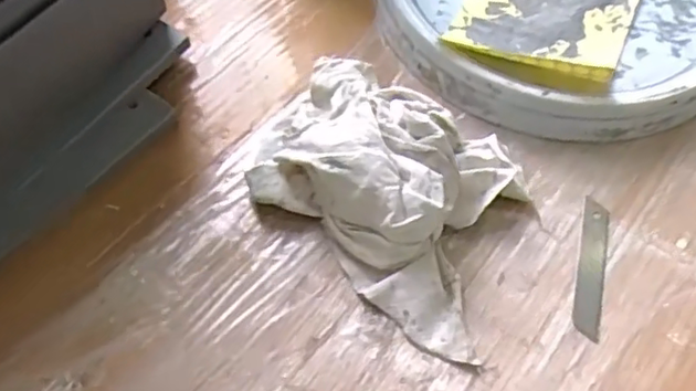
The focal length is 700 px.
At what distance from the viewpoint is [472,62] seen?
502 millimetres

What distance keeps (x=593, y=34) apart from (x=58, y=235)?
41.8 cm

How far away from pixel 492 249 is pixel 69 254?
0.277m

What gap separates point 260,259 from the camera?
1.507 feet

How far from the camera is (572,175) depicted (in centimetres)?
49.8

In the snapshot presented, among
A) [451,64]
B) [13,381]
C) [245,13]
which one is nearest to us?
[13,381]

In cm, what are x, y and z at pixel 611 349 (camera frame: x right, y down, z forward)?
(16.2, 9.5, 43.2)

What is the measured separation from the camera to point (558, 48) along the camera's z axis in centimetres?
53.3

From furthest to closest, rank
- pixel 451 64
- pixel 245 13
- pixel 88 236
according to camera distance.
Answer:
pixel 245 13 → pixel 451 64 → pixel 88 236

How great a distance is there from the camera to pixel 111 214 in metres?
0.473

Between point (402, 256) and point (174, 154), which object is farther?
point (174, 154)

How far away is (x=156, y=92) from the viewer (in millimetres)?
521

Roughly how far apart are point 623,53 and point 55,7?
0.402 meters

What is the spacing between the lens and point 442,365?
0.424 metres

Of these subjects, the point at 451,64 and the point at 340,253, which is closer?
the point at 340,253

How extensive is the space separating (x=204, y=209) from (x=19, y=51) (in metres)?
0.149

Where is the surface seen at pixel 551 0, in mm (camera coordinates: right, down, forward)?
(163, -156, 562)

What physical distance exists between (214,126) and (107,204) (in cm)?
9.4

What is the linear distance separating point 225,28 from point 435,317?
0.298 meters

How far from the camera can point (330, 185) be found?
437 millimetres

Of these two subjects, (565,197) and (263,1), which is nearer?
(565,197)

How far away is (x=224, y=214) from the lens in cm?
47.5

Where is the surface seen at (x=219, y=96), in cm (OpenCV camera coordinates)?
(-9.7, -7.4, 52.8)
